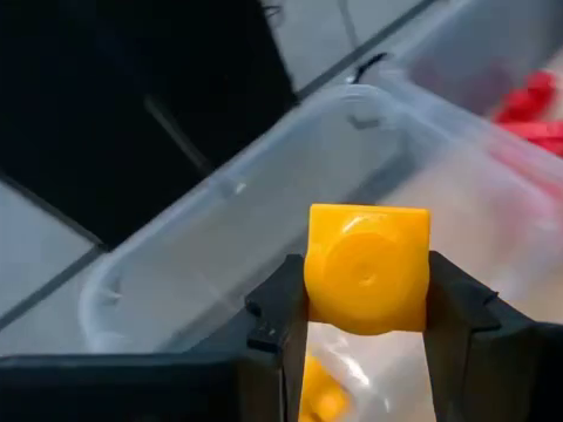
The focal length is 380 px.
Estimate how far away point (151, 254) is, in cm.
27.3
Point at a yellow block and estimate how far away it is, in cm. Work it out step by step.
Position in the image: (366, 259)
Edge pixels: (364, 334), (369, 207)
Size in pixels = √((369 − 364)² + (334 − 207)²) = 127 px
Actual size ≈ 3.0 cm
Depth = focal length × actual size / size in pixels = 380 × 3.0 / 127 = 9.0 cm
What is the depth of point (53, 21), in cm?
91.1
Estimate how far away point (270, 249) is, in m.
0.355
